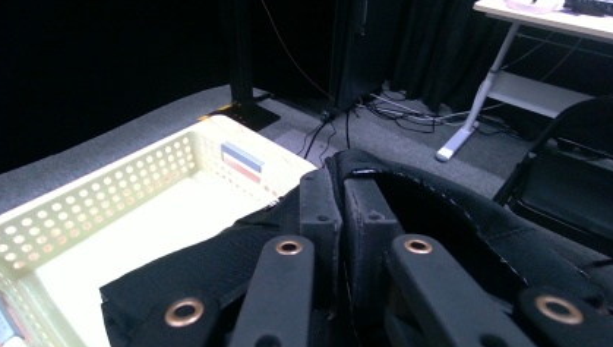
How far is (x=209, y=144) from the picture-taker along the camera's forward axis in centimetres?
47.4

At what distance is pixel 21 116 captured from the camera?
1.150m

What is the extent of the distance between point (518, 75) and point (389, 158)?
832 mm

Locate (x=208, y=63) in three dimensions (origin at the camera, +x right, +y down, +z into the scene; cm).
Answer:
(-51.9, -58.1, 167.5)

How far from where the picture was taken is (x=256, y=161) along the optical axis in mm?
430

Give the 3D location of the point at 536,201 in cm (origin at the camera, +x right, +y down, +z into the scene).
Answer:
(64.5, 7.8, 88.9)

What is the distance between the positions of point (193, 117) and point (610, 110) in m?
1.729

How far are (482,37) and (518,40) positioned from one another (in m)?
0.203

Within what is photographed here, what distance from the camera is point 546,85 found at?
1.592m

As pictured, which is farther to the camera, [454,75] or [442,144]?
[454,75]

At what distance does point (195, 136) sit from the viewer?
48.3 cm

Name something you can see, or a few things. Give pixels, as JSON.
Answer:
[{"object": "bag", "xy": [464, 223]}]

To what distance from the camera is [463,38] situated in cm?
179.9

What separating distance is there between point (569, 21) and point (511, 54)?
23.33 inches

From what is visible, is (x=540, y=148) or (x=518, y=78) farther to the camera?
(x=518, y=78)

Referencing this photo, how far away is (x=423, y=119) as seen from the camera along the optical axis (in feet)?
6.535

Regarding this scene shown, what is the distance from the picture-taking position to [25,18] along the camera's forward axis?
1.026 metres

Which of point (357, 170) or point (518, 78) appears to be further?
point (518, 78)
